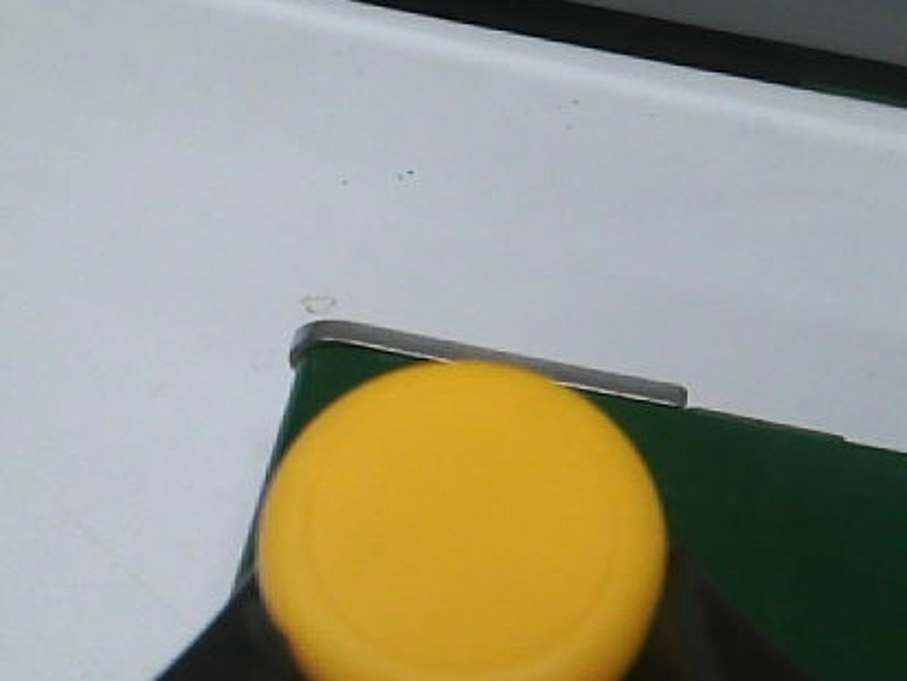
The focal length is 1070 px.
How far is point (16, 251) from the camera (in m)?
0.302
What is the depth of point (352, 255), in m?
0.311
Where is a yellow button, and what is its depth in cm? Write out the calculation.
Location: (464, 526)
Endpoints: (260, 555), (666, 555)
Apparent size = 666 - 260 = 406 px
True size ≈ 3.9 cm
Distance from the camera = focal length * true size / apparent size = 1070 * 3.9 / 406 = 10.3 cm
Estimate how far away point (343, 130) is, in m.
0.332
